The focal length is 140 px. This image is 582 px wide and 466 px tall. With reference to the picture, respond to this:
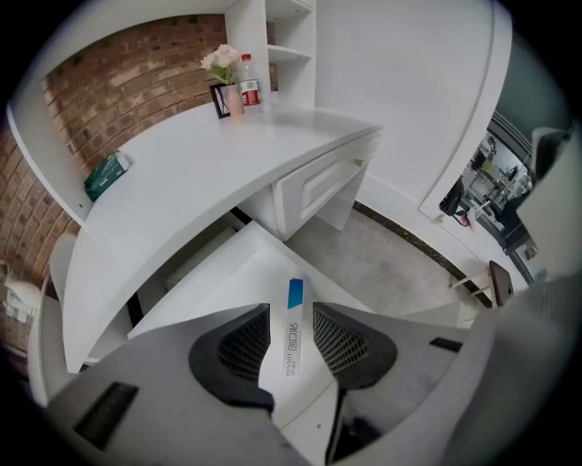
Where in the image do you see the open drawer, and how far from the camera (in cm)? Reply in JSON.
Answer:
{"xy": [226, 273], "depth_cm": 26.0}

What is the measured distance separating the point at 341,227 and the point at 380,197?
382 millimetres

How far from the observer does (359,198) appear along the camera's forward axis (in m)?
1.05

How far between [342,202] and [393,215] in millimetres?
460

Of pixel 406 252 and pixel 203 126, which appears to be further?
pixel 406 252

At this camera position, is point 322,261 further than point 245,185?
Yes

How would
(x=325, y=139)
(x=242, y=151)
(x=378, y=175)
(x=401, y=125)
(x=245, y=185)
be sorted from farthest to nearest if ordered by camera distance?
(x=378, y=175), (x=401, y=125), (x=325, y=139), (x=242, y=151), (x=245, y=185)

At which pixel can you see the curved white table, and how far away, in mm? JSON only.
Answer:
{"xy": [208, 163], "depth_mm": 170}

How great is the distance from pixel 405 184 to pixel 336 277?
0.77 m

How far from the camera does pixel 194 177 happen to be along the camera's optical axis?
0.15 metres

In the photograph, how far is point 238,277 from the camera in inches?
10.80

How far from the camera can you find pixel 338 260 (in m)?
0.90

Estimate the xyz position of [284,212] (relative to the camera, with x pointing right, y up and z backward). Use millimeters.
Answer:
(-12, 31, -219)

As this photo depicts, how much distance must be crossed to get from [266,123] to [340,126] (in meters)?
0.19

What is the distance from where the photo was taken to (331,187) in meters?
0.33

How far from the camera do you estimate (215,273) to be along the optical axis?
9.17 inches

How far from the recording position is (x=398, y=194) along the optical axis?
0.80 metres

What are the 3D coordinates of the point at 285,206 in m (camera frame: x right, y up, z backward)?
(-0.010, 0.040, -0.210)

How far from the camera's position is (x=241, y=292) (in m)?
0.26
